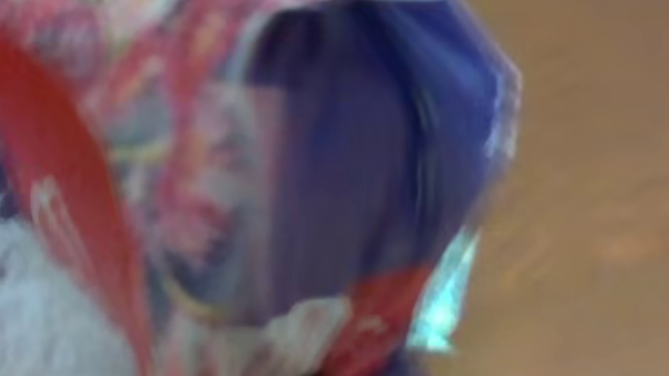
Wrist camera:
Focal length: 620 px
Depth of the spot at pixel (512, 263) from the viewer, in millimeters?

338 mm

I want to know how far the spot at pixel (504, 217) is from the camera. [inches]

13.0 in

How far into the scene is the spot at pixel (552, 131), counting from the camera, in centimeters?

36.1 cm

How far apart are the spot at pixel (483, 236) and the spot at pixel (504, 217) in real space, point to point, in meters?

0.021 m

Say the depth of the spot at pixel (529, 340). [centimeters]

35.5 cm

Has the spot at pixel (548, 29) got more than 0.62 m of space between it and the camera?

no

